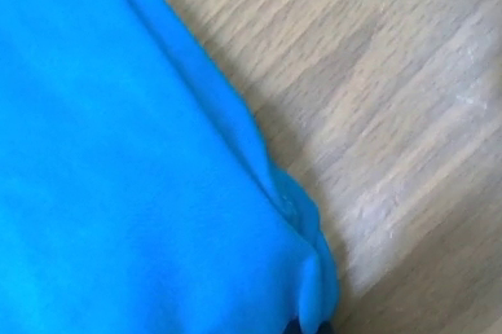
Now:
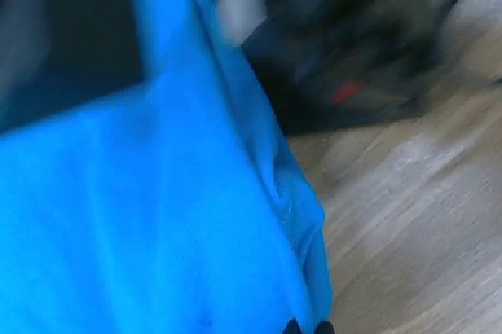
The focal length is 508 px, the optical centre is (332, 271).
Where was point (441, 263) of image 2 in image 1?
[473, 288]
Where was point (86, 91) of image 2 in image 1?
moved
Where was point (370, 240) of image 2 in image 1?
[370, 261]
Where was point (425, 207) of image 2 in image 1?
[446, 211]
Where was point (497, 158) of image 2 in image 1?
out of view
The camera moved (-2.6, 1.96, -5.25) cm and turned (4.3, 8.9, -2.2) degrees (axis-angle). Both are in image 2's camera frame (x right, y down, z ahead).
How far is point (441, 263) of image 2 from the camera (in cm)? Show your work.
In image 1: (473, 288)
Lens distortion: small
Without the rotation = (473, 288) rotated by (-4.3, -8.9, 2.2) degrees = (390, 329)
Disparity in y = 329 - 263 = 66 px
Pixels from centre = 329 - 271 = 58 px
Depth = (focal length · move down - pixels from centre · move ahead) / disparity = (508 · 1.96 - 58 · (-5.25)) / 66 = (995.68 - (-304.5)) / 66 = 1300.18 / 66 = 19.7 cm
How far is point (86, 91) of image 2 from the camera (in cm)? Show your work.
In image 1: it moved, so can't triangulate
Estimated depth ≈ 8.6 cm
